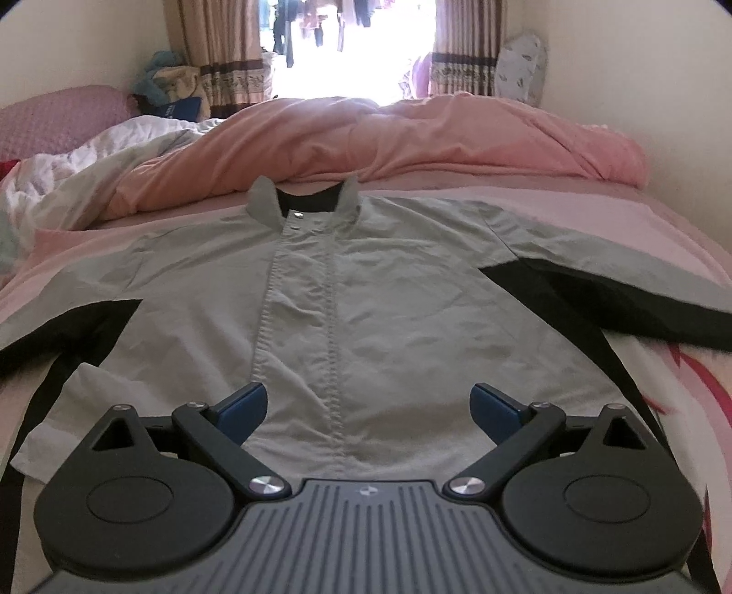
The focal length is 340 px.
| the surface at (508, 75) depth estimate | 187.2 cm. |
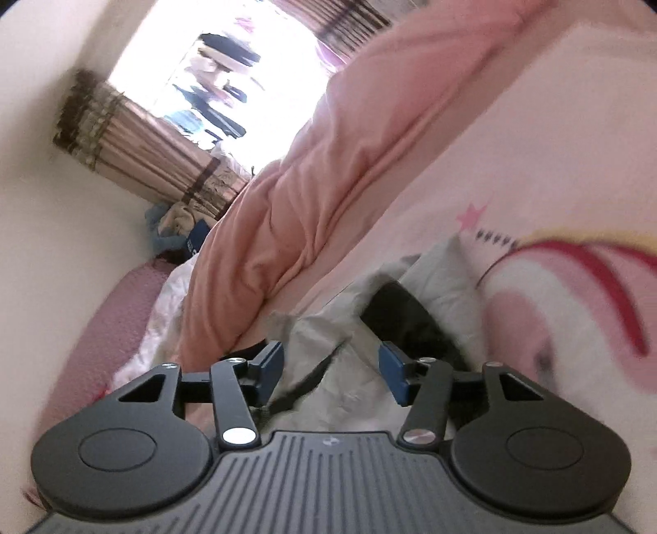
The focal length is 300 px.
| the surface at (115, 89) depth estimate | 169.9 cm. |
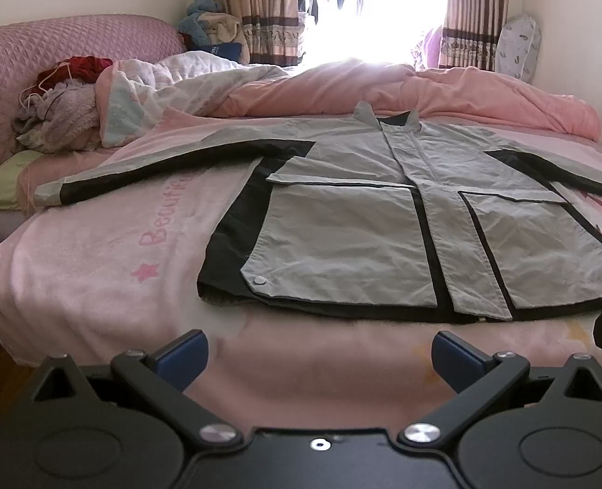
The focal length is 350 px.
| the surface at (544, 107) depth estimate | 96.1 cm. |
